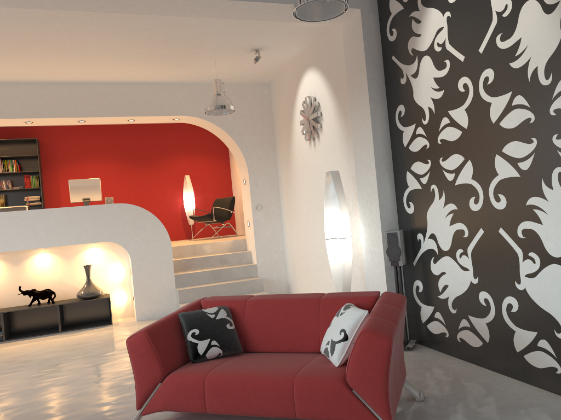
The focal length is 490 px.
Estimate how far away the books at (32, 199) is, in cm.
924.3
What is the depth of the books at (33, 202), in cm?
924.5
